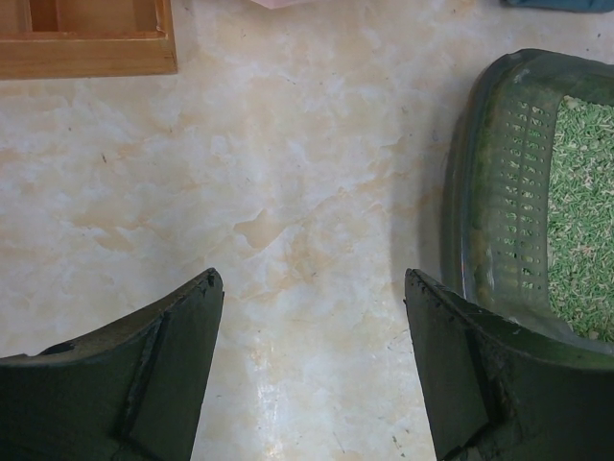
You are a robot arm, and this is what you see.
How far does the camera sit from the orange compartmented wooden tray near (x=86, y=39)?
Options: 25 centimeters | 50 centimeters
25 centimeters
What's the camera depth reading for point (x=529, y=76)?
Options: 29 centimeters | 299 centimeters | 137 centimeters | 63 centimeters
29 centimeters
How far is point (x=403, y=90) from where the picture was taken?
Options: 21 centimeters | 35 centimeters
35 centimeters
Point (x=127, y=241) or point (x=339, y=99): which one is farther away from the camera?
Options: point (x=127, y=241) | point (x=339, y=99)
point (x=339, y=99)
What's the range from the camera to point (x=125, y=413)?
Options: 4 centimeters | 1 centimeter | 7 centimeters | 2 centimeters
7 centimeters
Determine the distance from the orange compartmented wooden tray near (x=86, y=39) to point (x=127, y=241).
Options: 29 centimeters | 14 centimeters | 7 centimeters
14 centimeters
how far point (x=125, y=413) from point (x=529, y=76)
Options: 57 centimeters | 33 centimeters
33 centimeters
